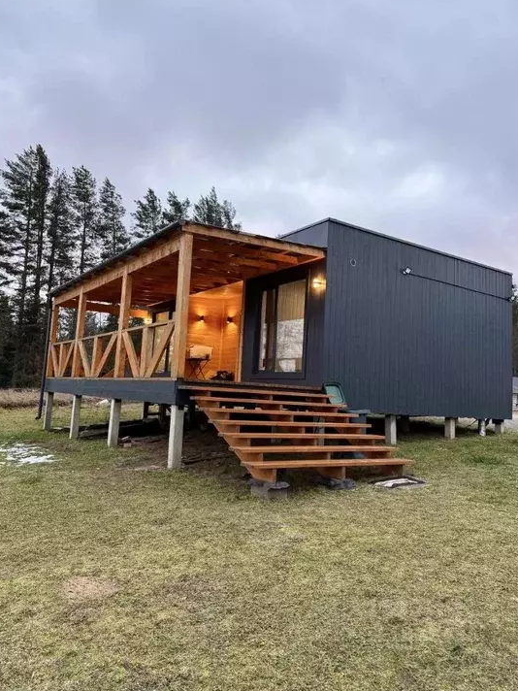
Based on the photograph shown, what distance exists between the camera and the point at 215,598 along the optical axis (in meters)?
2.46

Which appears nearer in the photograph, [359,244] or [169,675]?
[169,675]

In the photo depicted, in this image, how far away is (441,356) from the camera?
870 centimetres

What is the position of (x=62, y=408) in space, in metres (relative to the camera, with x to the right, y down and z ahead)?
(-6.01, 1.91, 14.80)

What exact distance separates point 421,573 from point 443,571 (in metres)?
0.15

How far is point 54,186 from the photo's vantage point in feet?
76.9

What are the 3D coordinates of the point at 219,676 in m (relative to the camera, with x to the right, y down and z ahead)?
(-0.14, 1.21, 1.80)

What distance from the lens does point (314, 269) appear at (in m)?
7.46

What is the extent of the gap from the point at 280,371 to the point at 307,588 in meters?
5.56

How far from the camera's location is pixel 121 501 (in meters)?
4.36

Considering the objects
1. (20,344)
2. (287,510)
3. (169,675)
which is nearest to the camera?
(169,675)

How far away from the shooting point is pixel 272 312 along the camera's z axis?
8.41m

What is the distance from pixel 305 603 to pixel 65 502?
8.85ft

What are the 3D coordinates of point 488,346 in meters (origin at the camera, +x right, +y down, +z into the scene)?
(4.48, 0.02, 9.55)

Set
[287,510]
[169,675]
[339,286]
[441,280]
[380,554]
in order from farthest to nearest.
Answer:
[441,280], [339,286], [287,510], [380,554], [169,675]

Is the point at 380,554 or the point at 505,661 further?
the point at 380,554

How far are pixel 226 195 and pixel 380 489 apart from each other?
25.0 m

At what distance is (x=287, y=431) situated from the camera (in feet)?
21.2

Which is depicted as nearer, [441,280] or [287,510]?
[287,510]

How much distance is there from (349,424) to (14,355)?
2004 cm

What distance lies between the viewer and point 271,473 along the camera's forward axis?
174 inches

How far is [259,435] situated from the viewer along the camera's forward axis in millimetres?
4858

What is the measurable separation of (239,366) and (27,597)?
678 centimetres
